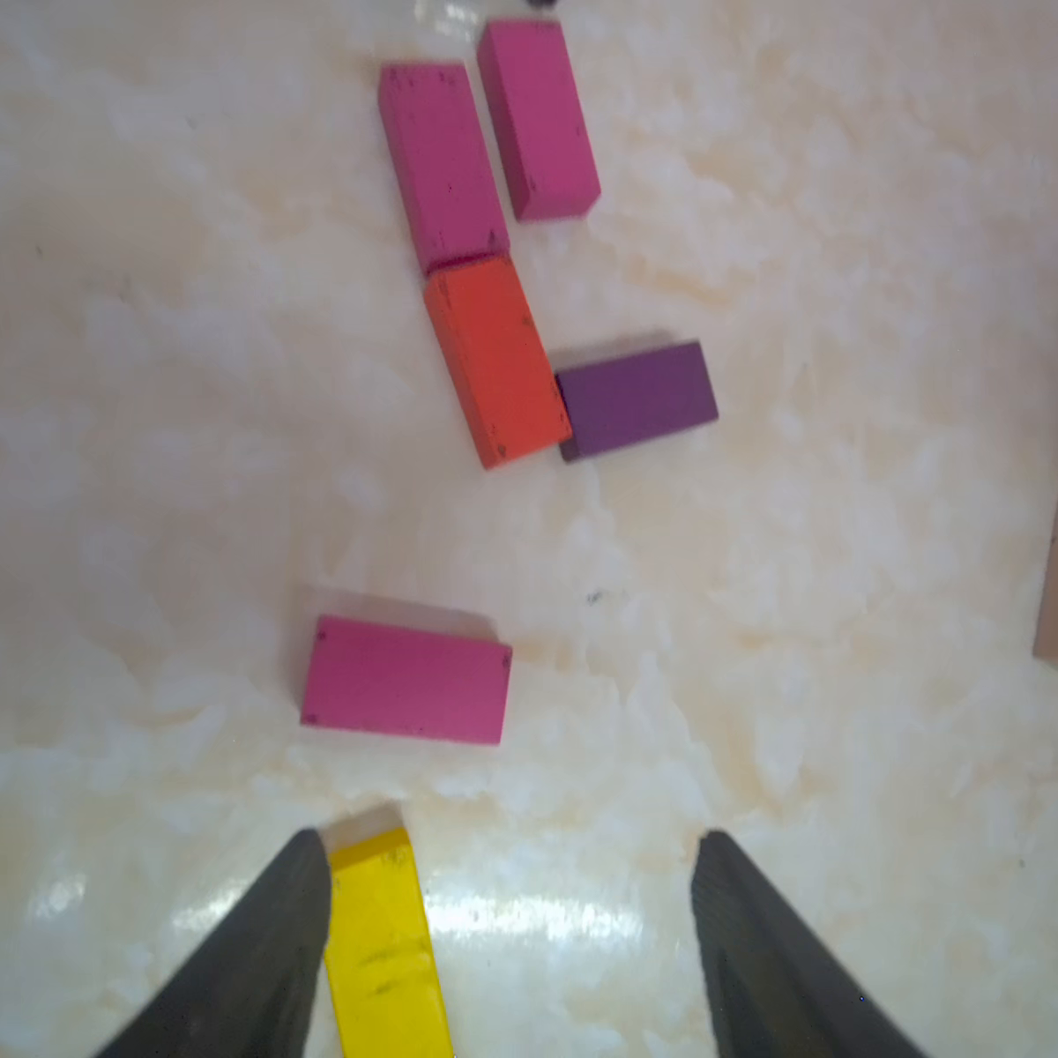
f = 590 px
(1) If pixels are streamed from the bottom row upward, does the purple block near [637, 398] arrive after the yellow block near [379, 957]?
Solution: Yes
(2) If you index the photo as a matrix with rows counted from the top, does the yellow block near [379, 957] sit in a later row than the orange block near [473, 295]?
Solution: Yes
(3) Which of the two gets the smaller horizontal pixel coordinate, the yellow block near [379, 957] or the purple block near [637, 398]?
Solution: The yellow block
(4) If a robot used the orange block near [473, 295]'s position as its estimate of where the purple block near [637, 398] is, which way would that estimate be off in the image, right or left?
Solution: Left
